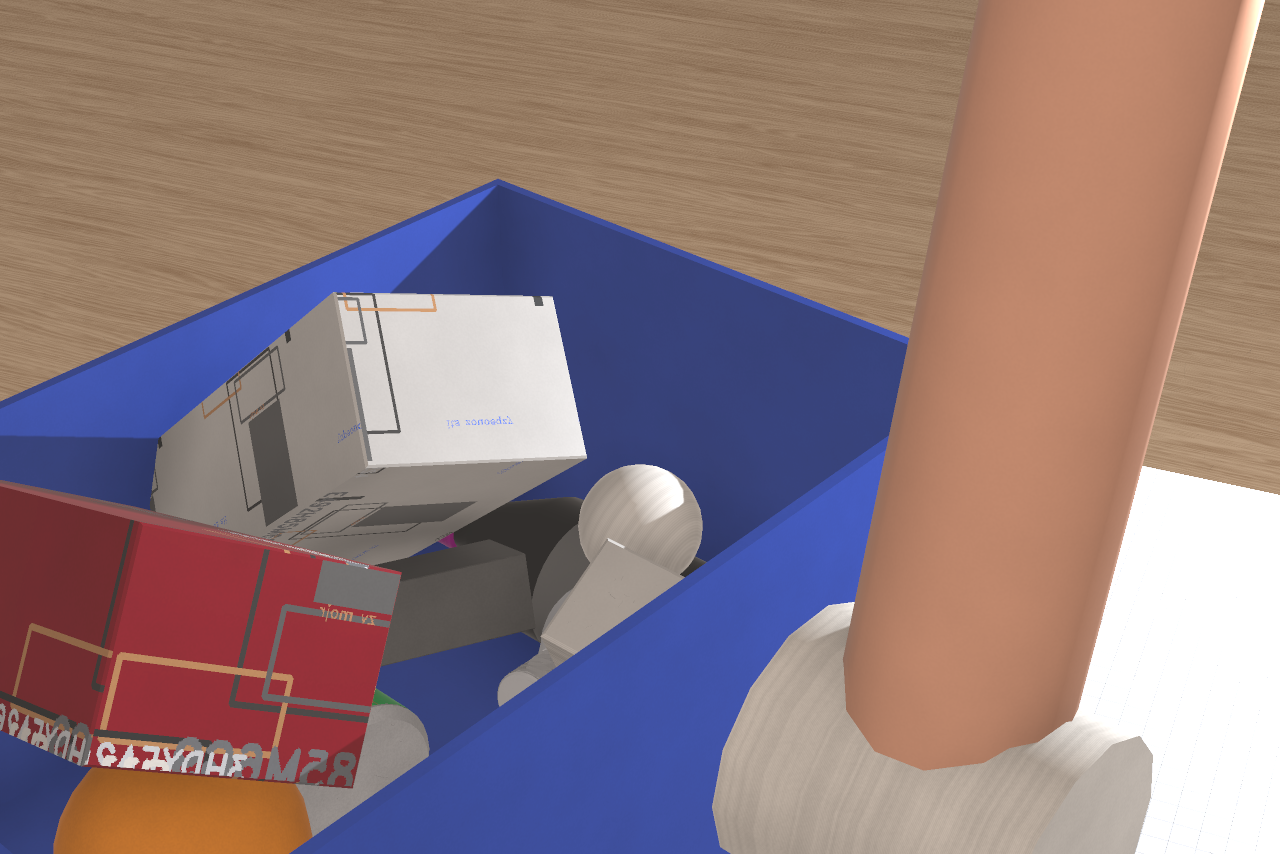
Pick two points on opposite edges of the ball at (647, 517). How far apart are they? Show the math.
True size ≈ 4.5 cm
Opposite edges: (581, 509), (702, 524)
Size in the image = √((702 - 581)² + (524 - 509)²) = 122 px
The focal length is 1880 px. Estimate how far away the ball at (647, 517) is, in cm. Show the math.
Depth = focal length × true size / size in the image = 1880 × 4.5 / 122 = 69.3 cm
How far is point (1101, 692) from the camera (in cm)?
79.6
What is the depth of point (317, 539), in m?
0.687
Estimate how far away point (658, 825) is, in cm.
61.7
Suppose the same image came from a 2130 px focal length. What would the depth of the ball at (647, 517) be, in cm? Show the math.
Depth = focal length × true size / size in the image = 2130 × 4.5 / 122 = 78.6 cm
